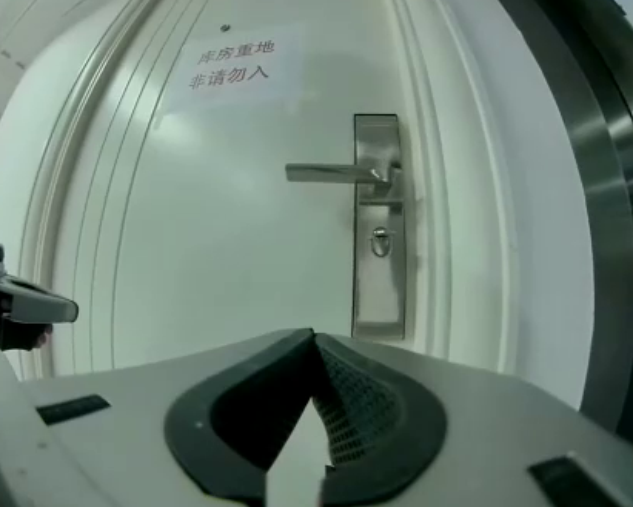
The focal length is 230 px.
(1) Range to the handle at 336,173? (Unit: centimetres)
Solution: 26.5cm
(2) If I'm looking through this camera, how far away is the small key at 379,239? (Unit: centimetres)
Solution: 31.3cm
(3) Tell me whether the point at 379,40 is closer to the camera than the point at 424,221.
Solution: no
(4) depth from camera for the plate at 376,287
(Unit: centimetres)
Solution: 31.0cm
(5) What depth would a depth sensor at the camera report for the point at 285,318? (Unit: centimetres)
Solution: 32.8cm
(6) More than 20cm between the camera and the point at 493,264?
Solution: yes
